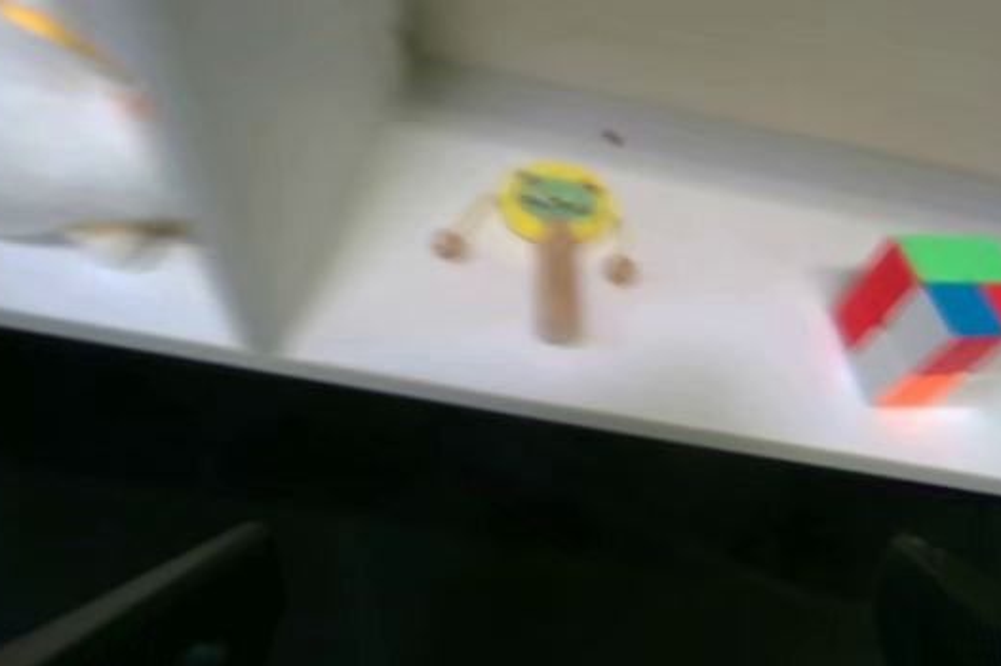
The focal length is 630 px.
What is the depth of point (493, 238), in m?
0.268
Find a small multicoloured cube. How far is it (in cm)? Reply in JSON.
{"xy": [948, 322], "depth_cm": 21.6}
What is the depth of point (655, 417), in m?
0.230
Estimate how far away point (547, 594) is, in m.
0.275
